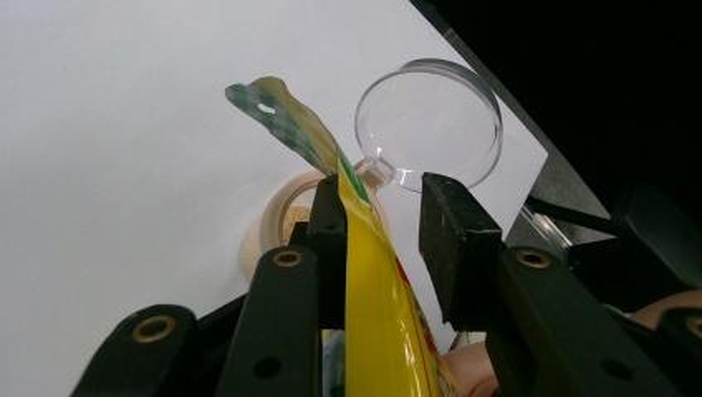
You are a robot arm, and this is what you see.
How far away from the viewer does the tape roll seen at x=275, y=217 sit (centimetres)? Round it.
I'd estimate 20 cm.
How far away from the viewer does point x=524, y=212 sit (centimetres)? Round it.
I'd estimate 139 cm.
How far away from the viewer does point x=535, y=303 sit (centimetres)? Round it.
I'd estimate 6 cm.
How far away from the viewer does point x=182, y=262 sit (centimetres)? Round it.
I'd estimate 26 cm.
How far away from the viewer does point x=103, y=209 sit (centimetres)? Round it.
I'd estimate 25 cm.
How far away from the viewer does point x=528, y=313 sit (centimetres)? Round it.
I'd estimate 6 cm.
